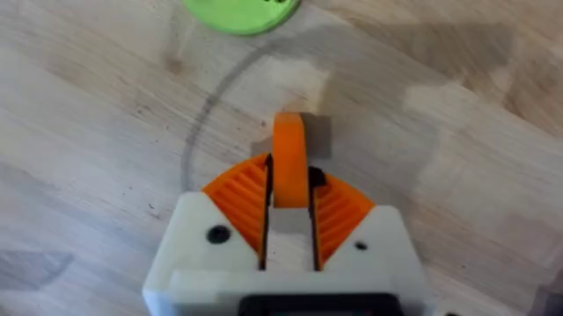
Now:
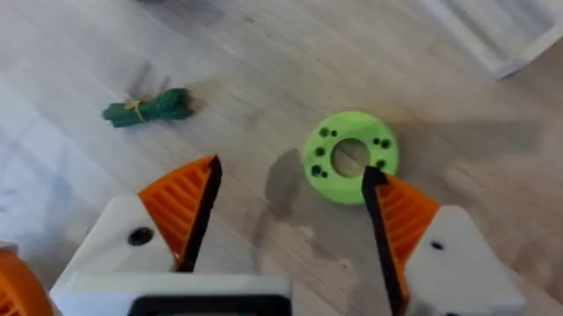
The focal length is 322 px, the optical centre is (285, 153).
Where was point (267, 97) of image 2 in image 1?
out of view
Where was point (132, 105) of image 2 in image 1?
out of view
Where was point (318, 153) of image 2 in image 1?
out of view
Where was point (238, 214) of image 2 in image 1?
[108, 83]
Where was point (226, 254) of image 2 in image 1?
[107, 141]
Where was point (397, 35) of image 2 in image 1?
out of view
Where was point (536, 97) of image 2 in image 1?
out of view
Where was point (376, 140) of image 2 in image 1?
out of view
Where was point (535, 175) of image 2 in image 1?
out of view
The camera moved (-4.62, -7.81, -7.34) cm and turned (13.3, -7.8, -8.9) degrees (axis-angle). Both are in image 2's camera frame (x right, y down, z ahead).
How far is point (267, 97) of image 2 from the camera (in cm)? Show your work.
Match in image 1: out of view, so can't triangulate
Estimated depth ~ 33.9 cm
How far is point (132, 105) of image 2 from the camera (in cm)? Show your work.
Match in image 1: out of view, so can't triangulate
Estimated depth ~ 35.1 cm
